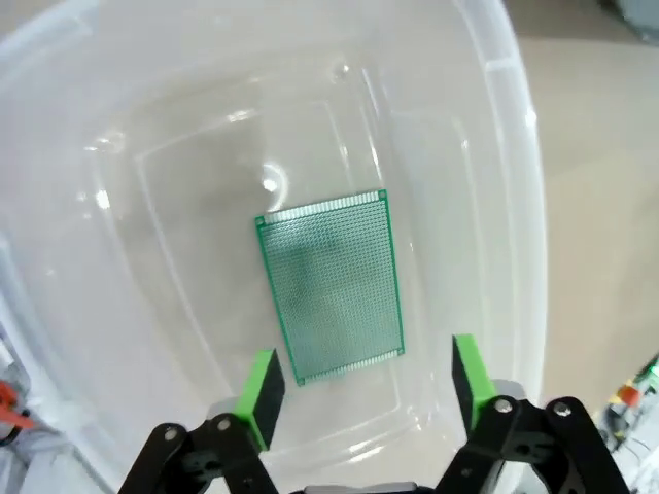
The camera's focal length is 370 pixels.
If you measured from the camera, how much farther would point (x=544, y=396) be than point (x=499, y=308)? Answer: Around 6.1 inches
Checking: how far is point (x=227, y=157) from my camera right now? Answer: Around 7.8 inches
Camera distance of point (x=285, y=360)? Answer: Around 9.5 inches
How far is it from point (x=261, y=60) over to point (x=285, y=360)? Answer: Around 7.4 inches
